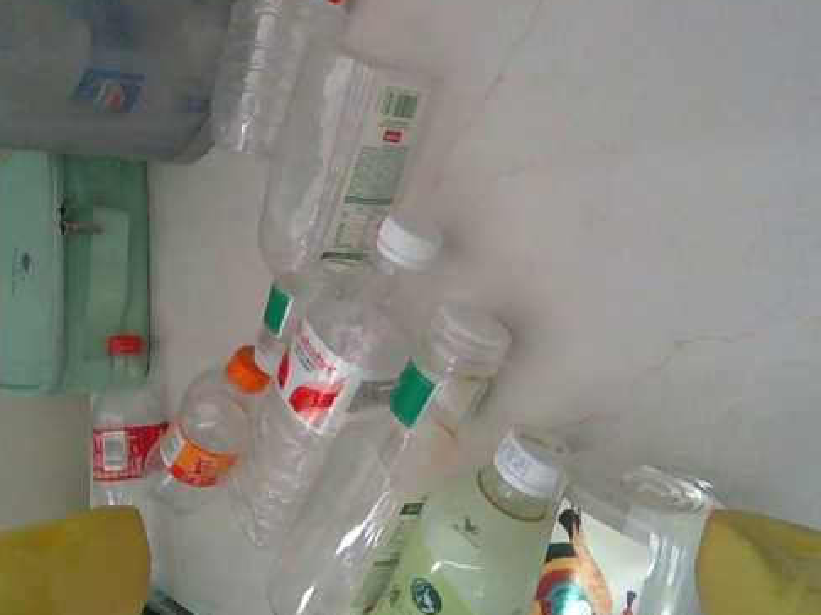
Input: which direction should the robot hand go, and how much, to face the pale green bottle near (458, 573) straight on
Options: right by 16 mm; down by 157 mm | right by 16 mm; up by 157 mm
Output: right by 16 mm; down by 157 mm
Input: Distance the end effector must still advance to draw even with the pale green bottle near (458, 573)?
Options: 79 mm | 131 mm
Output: 131 mm
